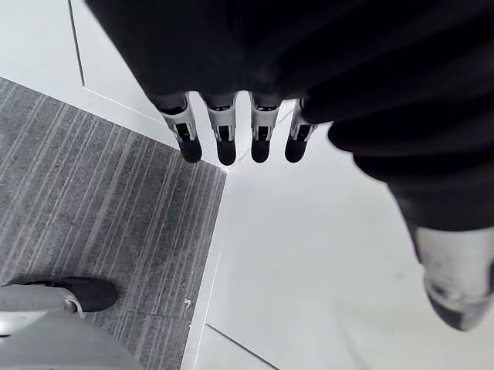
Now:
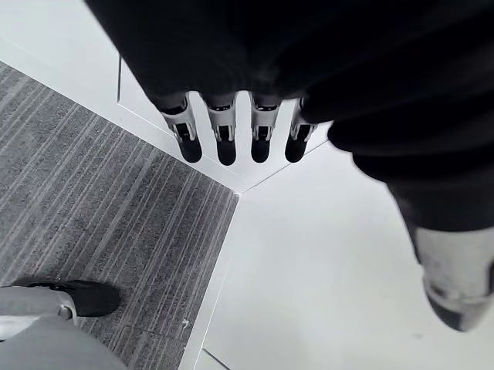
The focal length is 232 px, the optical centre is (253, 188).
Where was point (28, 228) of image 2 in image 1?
[15, 228]
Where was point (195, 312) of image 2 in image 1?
[196, 291]
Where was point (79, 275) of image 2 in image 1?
[73, 269]
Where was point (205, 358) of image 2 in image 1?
[209, 332]
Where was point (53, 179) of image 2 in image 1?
[32, 176]
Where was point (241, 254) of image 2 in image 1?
[233, 230]
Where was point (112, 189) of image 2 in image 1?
[93, 179]
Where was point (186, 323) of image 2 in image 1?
[188, 302]
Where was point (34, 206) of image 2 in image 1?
[17, 206]
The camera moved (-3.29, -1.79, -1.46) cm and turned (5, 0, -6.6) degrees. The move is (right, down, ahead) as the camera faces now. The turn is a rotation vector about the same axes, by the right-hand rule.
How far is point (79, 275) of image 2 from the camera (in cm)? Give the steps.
Match in image 1: (73, 269)
Lens distortion: small
With the camera's turn undone = (73, 269) rotated by (-5, 0, 6.6) degrees = (58, 270)
Parallax in x = 58 - 79 = -21 px
Pixels from centre = 58 - 253 = -195 px
Depth = (focal length * move right - pixels from centre * move ahead) / parallax = (232 * (-3.29) - (-195) * (-1.46)) / (-21) = (-763.28 - 284.7) / (-21) = -1047.98 / (-21) = 49.9 cm
